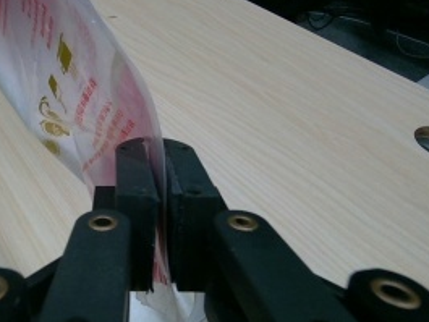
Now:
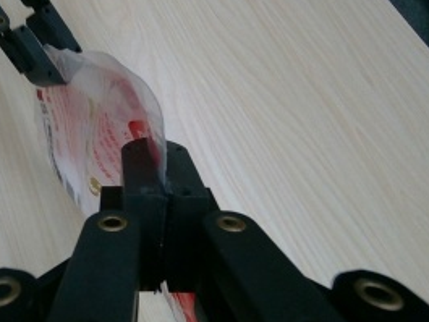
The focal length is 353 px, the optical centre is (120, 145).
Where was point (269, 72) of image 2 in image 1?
[183, 73]
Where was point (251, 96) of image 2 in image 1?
[173, 91]
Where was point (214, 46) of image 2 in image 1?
[136, 67]
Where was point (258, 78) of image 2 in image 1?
[175, 79]
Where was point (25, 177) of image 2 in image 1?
[0, 184]
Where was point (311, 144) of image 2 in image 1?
[230, 110]
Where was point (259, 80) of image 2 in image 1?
[177, 80]
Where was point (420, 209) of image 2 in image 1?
[335, 133]
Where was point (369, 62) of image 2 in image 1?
[262, 49]
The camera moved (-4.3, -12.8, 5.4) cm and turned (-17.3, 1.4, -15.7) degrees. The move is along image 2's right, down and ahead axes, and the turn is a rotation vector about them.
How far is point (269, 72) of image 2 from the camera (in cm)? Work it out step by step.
In image 1: (183, 73)
Lens distortion: small
Without the rotation = (183, 73) rotated by (17.3, -1.4, 15.7) degrees = (215, -25)
Parallax in y = -25 - 72 = -97 px
Pixels from centre = -25 - 145 = -170 px
Depth = (focal length × move down - pixels from centre × move ahead) / parallax = (353 × (-12.8) - (-170) × 5.4) / (-97) = (-4518.4 - (-918)) / (-97) = -3600.4 / (-97) = 37.1 cm
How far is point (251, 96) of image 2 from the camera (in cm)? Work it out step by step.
In image 1: (173, 91)
Lens distortion: small
Without the rotation = (173, 91) rotated by (17.3, -1.4, 15.7) degrees = (198, -8)
Parallax in y = -8 - 96 = -104 px
Pixels from centre = -8 - 145 = -153 px
Depth = (focal length × move down - pixels from centre × move ahead) / parallax = (353 × (-12.8) - (-153) × 5.4) / (-104) = (-4518.4 - (-826.2)) / (-104) = -3692.2 / (-104) = 35.5 cm
